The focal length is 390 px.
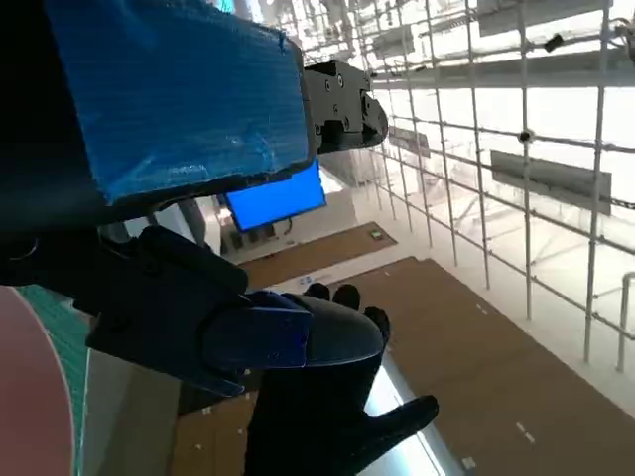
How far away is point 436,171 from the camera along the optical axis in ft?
13.30

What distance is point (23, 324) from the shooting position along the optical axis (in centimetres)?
26.1

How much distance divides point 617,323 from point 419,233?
2.12 m

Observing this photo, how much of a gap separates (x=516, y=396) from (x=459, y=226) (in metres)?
1.95

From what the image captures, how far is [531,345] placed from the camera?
8.195 feet

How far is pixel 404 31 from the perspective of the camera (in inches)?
147.70

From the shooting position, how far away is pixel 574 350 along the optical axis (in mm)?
2481

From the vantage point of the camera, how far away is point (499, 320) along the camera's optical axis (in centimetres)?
274.9

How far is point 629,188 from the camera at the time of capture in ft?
7.09

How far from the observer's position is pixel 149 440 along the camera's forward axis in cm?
208.7

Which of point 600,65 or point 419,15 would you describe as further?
point 419,15

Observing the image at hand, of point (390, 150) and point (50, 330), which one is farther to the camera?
point (390, 150)

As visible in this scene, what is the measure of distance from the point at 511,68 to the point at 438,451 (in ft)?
8.13

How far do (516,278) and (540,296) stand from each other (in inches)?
9.83

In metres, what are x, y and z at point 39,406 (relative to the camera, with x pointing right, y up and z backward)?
(-0.190, -0.114, -0.265)

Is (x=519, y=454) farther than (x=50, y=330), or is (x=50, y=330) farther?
(x=519, y=454)

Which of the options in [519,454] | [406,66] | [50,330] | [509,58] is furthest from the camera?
[406,66]

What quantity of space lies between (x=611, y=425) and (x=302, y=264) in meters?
2.85

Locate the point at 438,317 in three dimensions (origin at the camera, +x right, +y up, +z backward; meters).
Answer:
(0.907, -0.576, -2.895)

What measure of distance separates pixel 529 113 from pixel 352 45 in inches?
100.66

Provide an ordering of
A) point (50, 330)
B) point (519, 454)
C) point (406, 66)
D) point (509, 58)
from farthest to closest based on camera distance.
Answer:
point (406, 66) > point (509, 58) > point (519, 454) > point (50, 330)

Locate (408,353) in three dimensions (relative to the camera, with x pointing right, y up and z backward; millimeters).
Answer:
(625, -768, -2641)

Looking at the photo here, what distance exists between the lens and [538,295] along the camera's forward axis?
296.9 cm
